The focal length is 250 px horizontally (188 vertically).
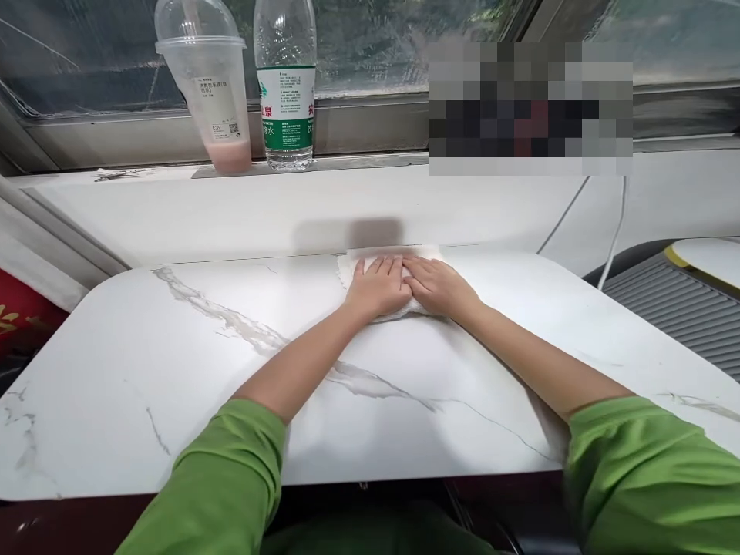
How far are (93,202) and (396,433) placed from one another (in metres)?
0.558

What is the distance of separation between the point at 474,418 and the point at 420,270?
0.239 m

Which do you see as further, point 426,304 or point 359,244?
point 359,244

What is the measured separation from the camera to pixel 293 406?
20.8 centimetres

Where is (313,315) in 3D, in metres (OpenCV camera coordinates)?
(-0.081, 0.074, 0.353)

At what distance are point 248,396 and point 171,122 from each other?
0.500 metres

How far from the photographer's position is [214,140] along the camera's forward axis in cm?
26.4

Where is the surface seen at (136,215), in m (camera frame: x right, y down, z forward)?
(-0.363, -0.135, 0.304)

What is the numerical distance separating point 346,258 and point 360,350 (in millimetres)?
204

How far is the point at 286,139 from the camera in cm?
29.1

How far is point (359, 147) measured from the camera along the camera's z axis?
1.418ft

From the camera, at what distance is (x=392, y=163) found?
37.9cm

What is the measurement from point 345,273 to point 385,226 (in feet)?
0.452

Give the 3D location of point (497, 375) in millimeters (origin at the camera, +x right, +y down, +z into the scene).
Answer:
(140, 153, 345)

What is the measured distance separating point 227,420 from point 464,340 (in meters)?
0.311

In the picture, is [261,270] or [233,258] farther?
[233,258]

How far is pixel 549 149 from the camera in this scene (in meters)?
0.374

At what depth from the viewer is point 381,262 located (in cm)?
43.6

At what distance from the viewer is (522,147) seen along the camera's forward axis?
1.270ft

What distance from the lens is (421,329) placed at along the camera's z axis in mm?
377

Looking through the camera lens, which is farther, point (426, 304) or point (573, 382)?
point (426, 304)
